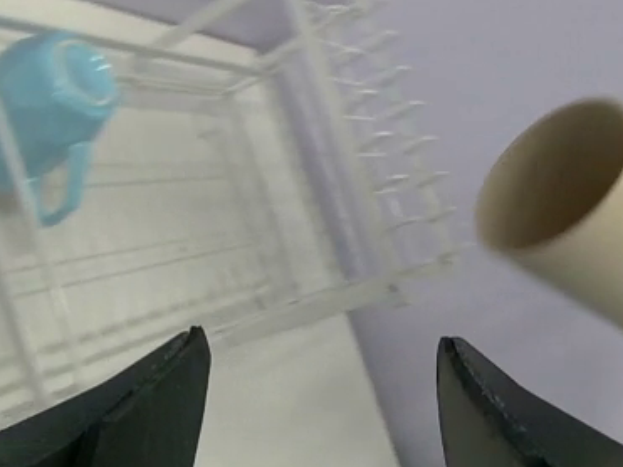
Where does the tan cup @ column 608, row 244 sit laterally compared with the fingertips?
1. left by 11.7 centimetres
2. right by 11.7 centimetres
2

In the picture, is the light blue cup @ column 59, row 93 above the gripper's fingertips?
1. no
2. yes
2

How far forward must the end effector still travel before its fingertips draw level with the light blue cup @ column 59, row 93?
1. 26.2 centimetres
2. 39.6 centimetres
1

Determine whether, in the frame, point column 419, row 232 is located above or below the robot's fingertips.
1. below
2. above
2

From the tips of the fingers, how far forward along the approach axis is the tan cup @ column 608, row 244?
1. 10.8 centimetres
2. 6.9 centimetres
1

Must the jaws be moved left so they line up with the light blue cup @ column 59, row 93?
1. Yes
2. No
1

